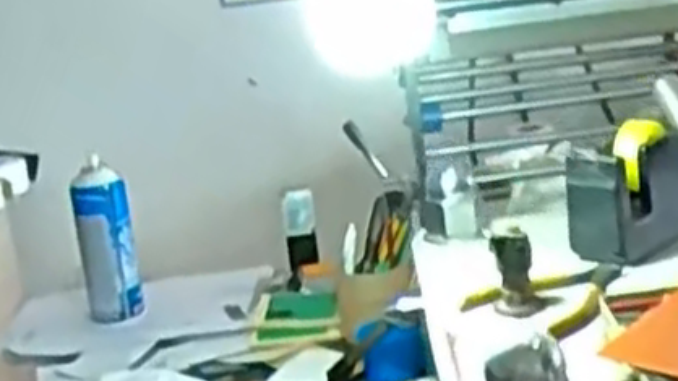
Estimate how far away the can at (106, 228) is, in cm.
142.0
